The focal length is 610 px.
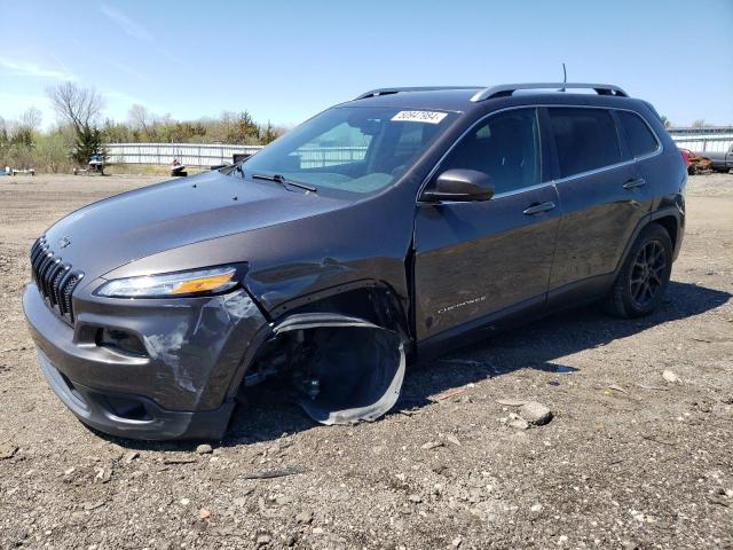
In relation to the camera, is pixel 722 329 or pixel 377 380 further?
pixel 722 329

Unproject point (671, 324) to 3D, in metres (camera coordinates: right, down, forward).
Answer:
(2.61, 0.43, 5.18)

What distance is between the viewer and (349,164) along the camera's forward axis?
398 centimetres

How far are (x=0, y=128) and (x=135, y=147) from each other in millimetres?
13612

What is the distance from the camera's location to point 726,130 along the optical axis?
33.4 meters

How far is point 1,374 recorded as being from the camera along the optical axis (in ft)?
13.0

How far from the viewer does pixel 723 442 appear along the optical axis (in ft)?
10.3

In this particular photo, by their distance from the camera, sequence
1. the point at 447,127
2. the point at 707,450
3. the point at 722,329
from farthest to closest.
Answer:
the point at 722,329
the point at 447,127
the point at 707,450

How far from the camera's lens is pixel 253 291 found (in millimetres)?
2854

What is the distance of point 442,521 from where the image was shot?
250cm

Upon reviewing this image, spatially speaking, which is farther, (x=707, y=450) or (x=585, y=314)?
(x=585, y=314)

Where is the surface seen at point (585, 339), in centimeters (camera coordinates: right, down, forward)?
(172, 51, 476)

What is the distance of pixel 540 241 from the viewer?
406 centimetres

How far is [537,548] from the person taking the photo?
234cm

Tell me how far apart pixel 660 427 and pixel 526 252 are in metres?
1.32

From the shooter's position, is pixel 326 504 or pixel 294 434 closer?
pixel 326 504

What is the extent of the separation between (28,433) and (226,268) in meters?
1.48

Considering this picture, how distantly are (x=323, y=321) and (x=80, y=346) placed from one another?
45.4 inches

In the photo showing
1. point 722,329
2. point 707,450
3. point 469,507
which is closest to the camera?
point 469,507

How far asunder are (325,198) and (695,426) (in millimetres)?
2393

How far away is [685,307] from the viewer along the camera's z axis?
572 cm

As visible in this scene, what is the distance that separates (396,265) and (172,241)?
1.18 meters

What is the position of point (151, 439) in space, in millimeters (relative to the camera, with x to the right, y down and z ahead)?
(-1038, 794, 2928)
